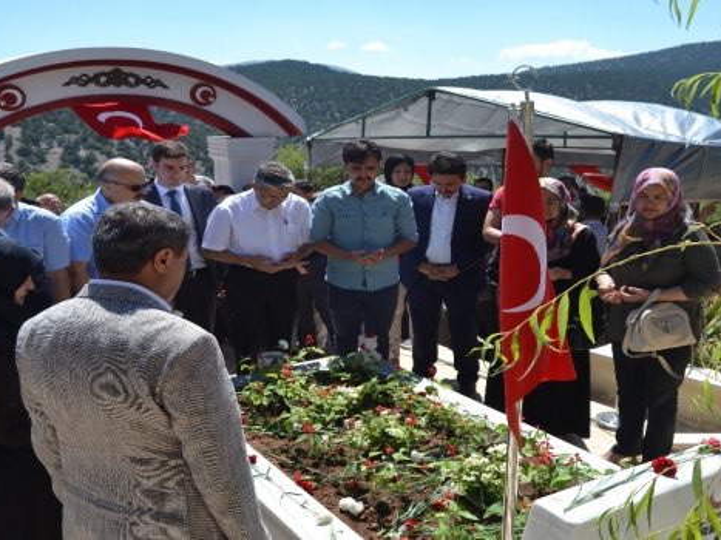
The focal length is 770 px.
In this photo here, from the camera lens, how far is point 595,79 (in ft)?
164

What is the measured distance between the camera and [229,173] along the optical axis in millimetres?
6203

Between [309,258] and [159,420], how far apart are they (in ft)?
14.4

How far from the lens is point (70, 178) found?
1730 centimetres

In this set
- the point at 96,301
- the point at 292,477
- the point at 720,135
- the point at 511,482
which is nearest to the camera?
the point at 96,301

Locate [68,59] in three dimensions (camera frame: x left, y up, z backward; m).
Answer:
(2.03, 1.46, -5.28)

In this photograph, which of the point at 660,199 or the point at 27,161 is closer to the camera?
the point at 660,199

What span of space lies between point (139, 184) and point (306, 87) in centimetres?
4705

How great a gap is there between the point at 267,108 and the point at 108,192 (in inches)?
91.0

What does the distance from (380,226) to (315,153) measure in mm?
5513

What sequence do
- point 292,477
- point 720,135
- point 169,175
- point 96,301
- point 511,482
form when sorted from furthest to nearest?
point 720,135 → point 169,175 → point 292,477 → point 511,482 → point 96,301

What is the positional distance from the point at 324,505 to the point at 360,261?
201cm

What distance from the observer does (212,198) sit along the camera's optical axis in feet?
17.0

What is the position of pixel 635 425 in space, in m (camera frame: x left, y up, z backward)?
(-1.42, -0.80, -3.99)

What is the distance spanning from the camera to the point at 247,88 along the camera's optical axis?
6.02m

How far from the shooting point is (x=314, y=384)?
4.16 m

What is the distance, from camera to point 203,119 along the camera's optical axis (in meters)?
6.09

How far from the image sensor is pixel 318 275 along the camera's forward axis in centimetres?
608

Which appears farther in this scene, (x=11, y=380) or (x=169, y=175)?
(x=169, y=175)

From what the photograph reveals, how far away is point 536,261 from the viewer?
241cm

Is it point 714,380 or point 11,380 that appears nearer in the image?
point 11,380

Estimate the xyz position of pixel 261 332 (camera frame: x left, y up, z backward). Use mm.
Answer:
(658, -416, -5080)

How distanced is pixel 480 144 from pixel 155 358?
763 centimetres
